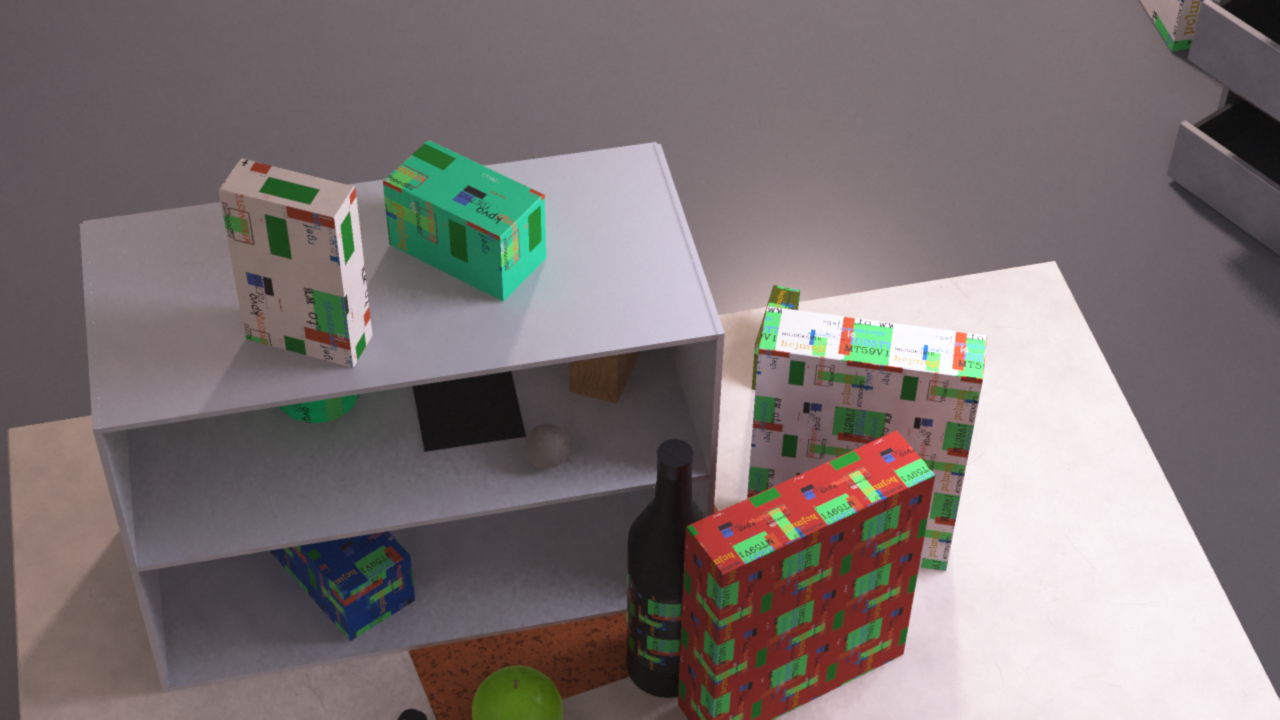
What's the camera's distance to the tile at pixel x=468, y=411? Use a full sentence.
Measured from the camera, the tile at pixel x=468, y=411 is 1.94 metres away.
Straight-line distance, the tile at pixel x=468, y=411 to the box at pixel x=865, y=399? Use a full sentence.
The straight-line distance between the tile at pixel x=468, y=411 and the box at pixel x=865, y=399 is 0.36 metres.
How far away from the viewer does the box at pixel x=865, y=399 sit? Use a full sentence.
The box at pixel x=865, y=399 sits 1.90 metres from the camera.
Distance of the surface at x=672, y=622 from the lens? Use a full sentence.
The surface at x=672, y=622 has a depth from the camera of 1.87 metres.
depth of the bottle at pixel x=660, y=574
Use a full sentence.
Looking through the camera, the bottle at pixel x=660, y=574 is about 1.83 metres away.
